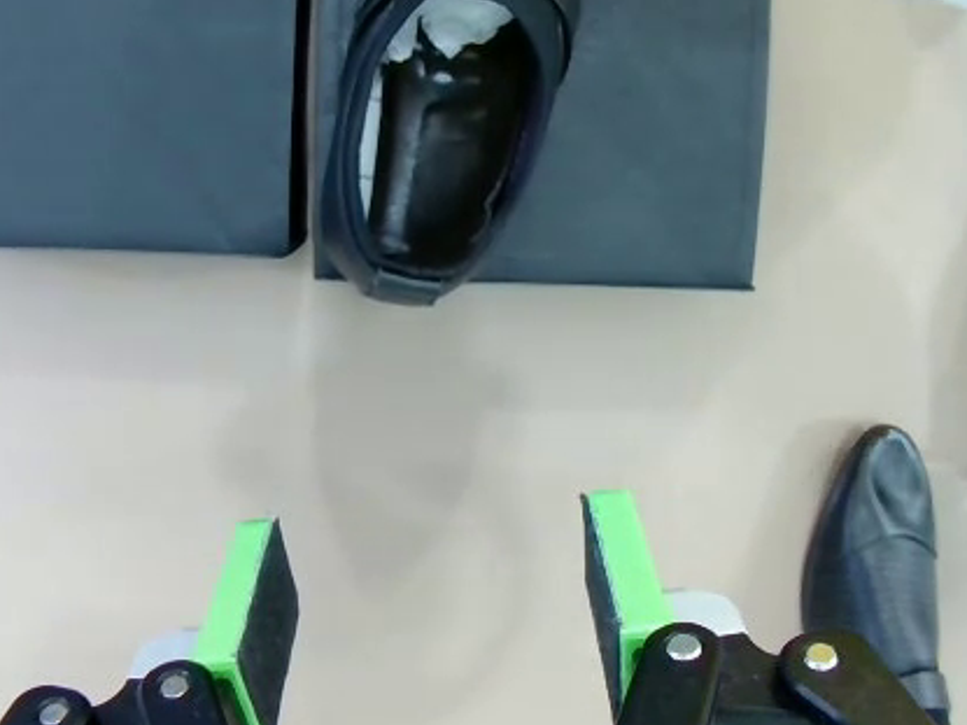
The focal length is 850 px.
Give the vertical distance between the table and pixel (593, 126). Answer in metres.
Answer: 0.077
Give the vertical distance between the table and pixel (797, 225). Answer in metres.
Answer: 0.000
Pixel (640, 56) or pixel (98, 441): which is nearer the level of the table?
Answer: pixel (98, 441)
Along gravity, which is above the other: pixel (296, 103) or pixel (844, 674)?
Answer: pixel (844, 674)
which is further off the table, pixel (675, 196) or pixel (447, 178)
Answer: pixel (447, 178)
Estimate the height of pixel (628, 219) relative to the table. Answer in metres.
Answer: 0.067
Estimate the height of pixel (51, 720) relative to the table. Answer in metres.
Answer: 0.351
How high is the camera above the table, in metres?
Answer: 0.447
